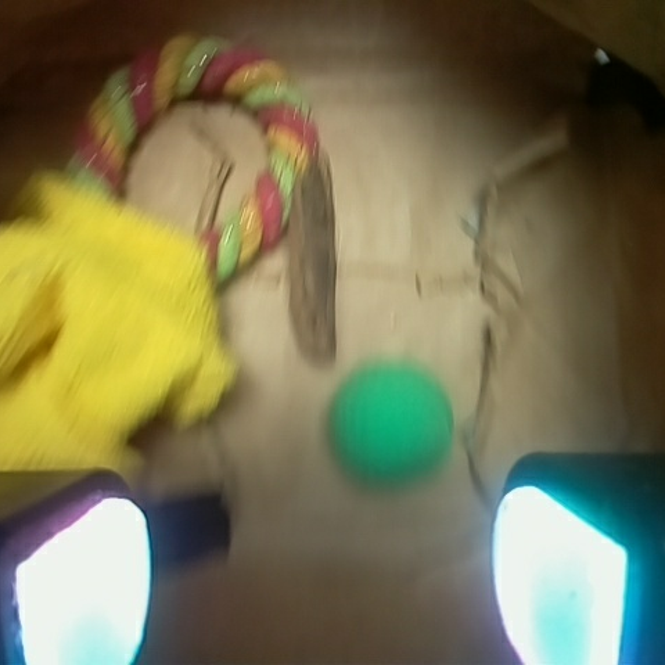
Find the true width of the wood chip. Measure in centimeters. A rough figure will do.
2cm
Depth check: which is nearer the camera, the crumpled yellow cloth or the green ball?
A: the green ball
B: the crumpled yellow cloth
B
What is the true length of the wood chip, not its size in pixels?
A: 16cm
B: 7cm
B
